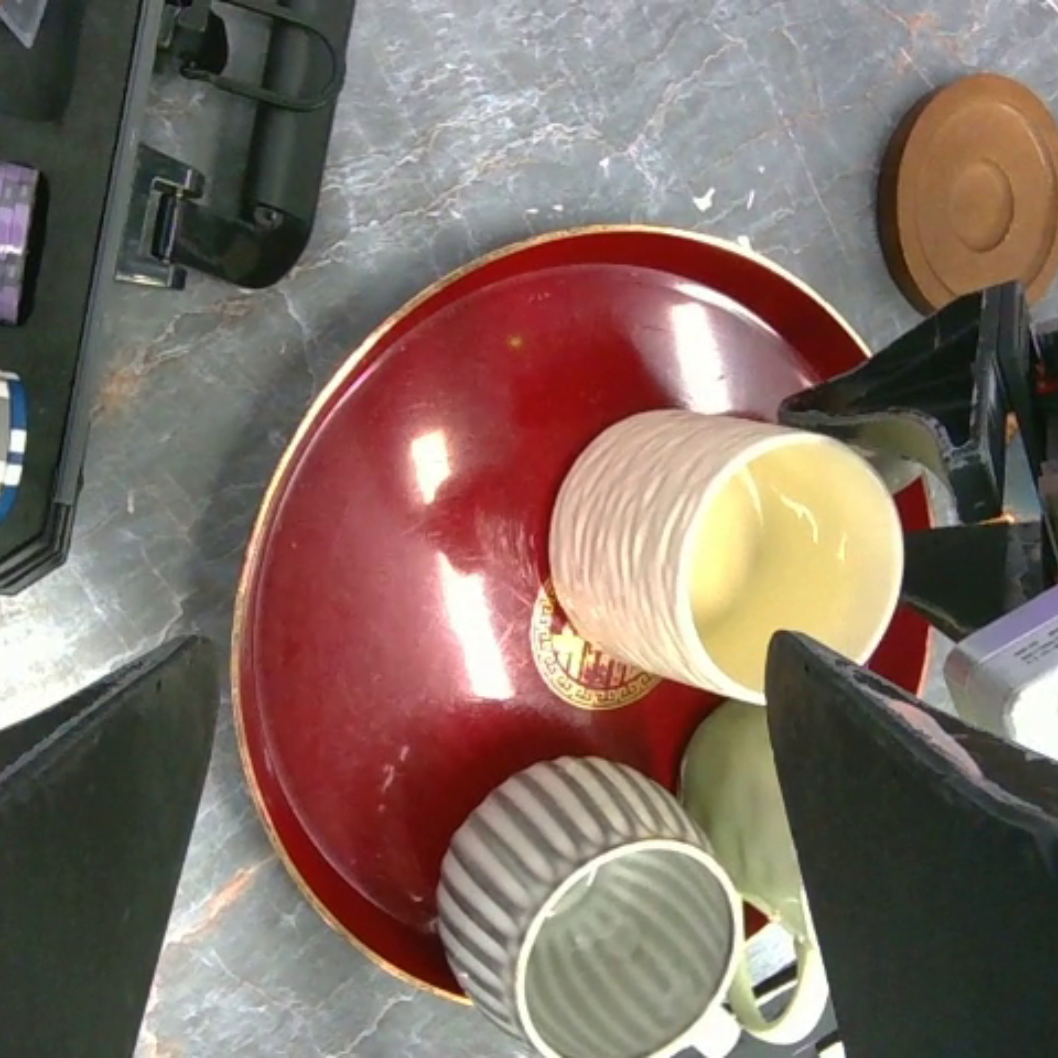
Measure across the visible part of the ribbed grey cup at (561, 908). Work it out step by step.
Real size ≈ 10.3 cm
Opposite edges: (439, 908), (739, 908)
Size in the image = 739 − 439 = 300 px
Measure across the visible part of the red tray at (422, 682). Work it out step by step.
Real size ≈ 27.4 cm
Opposite edges: (346, 936), (650, 229)
Size in the image = √((650 − 346)² + (936 − 229)²) = 770 px
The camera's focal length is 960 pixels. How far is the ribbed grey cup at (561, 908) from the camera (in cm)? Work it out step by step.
Depth = focal length × real size / size in the image = 960 × 10.3 / 300 = 33.0 cm
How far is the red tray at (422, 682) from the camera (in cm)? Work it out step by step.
Depth = focal length × real size / size in the image = 960 × 27.4 / 770 = 34.2 cm
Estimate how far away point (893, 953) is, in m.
0.10
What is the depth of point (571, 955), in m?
0.35
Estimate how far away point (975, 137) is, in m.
0.42
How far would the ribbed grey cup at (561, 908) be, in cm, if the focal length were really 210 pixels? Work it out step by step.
Depth = focal length × real size / size in the image = 210 × 10.3 / 300 = 7.2 cm
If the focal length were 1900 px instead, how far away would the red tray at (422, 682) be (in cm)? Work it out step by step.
Depth = focal length × real size / size in the image = 1900 × 27.4 / 770 = 67.6 cm
